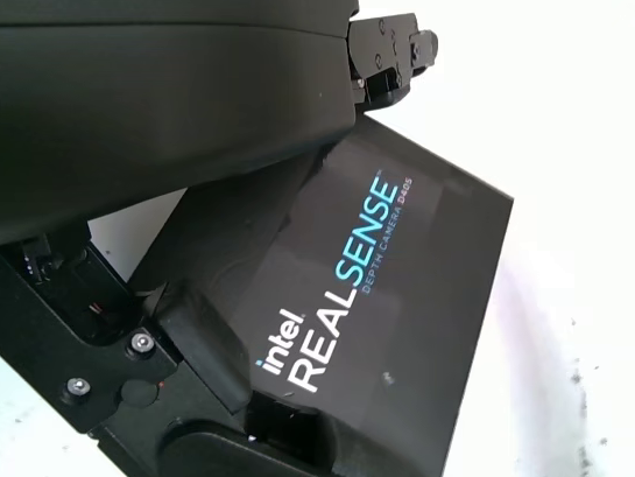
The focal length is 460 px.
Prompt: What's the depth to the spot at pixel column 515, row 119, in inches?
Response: 6.9 in

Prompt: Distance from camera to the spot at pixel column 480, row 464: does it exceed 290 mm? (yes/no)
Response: no

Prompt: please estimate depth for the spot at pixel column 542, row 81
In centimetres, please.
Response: 18.5 cm

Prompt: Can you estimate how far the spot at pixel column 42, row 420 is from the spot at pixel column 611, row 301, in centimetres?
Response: 18.9 cm

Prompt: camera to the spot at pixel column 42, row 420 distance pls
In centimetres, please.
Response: 10.5 cm

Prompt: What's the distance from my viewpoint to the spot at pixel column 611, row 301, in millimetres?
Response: 174 mm

